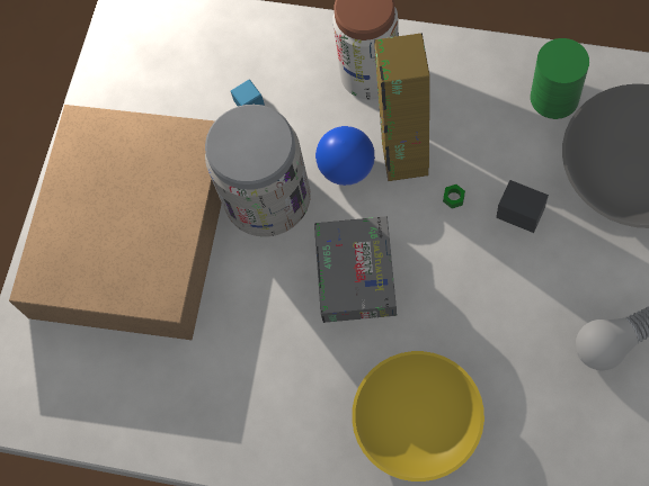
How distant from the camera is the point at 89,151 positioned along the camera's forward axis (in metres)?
1.020

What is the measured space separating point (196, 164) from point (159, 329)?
0.514 feet

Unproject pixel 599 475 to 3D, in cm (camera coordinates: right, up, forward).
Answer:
(23.9, -20.2, 92.0)

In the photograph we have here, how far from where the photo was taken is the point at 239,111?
94.7 cm

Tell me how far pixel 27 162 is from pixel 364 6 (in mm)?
1280

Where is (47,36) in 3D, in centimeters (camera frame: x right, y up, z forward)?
(-56.2, 42.0, 220.0)

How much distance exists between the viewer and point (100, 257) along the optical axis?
0.979 meters

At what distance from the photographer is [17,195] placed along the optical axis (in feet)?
6.793

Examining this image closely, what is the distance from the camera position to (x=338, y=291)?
973 mm

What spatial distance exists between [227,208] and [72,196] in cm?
14.4

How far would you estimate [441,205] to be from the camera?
1.027 metres

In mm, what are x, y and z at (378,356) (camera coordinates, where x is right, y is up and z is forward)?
(49, -103, 977)

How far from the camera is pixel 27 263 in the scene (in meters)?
0.982

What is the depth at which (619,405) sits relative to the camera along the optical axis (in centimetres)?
94.1

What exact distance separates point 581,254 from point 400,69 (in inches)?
10.53

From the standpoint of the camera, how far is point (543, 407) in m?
0.946

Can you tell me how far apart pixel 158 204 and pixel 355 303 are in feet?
0.669

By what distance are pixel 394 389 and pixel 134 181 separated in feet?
1.013
